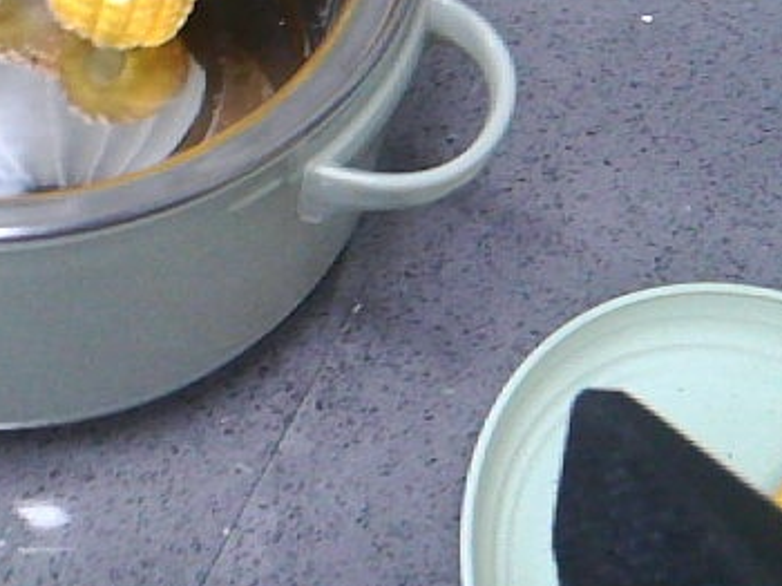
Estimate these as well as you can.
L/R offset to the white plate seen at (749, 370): Right 0.167m
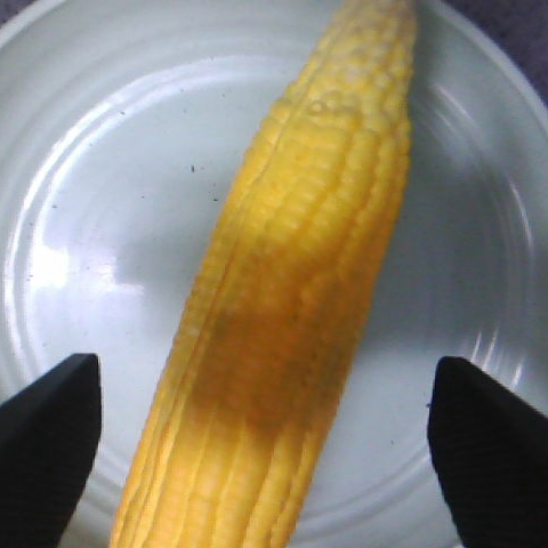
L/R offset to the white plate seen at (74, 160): Left 0.059m
